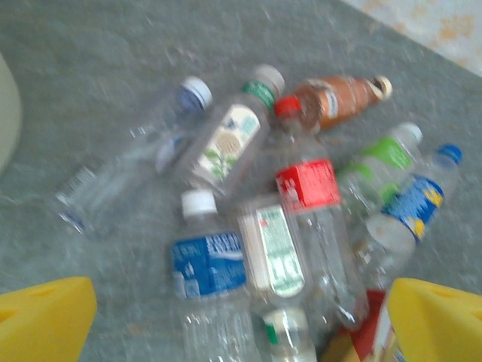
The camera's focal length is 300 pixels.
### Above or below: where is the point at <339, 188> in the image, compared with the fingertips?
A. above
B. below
A.

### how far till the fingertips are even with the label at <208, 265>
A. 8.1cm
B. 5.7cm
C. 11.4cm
C.

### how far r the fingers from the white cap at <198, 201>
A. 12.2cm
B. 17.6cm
B.

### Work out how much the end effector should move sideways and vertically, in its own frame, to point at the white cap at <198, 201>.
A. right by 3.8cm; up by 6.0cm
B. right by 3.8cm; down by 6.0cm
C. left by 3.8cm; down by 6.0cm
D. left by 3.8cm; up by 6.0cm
C.

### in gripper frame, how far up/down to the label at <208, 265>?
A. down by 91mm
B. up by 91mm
A.

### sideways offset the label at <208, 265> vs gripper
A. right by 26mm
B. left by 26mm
B.

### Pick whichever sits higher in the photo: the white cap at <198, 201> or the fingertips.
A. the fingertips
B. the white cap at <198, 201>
B.

